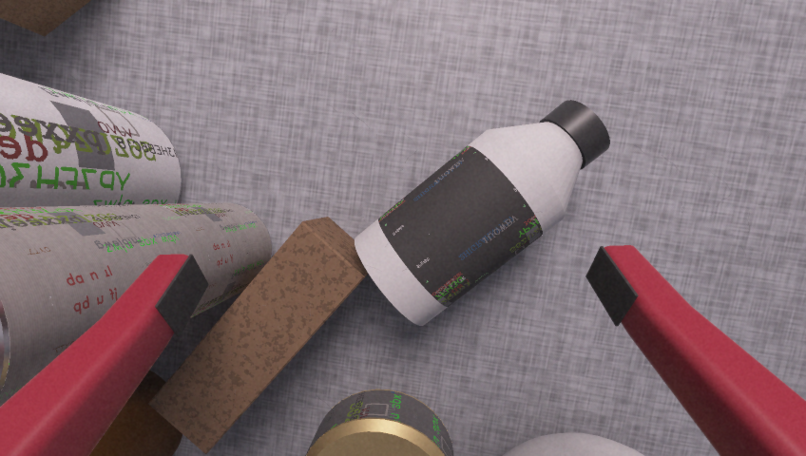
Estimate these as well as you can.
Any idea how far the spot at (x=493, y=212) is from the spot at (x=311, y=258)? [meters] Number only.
0.084
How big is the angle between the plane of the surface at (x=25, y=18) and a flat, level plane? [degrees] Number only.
90
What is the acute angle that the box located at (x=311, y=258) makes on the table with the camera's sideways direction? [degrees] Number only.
48
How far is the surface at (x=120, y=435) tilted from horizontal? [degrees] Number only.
88
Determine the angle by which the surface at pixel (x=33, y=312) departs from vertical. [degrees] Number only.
0
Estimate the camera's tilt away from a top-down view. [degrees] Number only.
6
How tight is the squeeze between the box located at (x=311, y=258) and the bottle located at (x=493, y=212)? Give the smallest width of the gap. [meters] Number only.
0.005
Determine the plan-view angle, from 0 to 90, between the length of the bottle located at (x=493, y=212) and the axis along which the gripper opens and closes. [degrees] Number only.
38
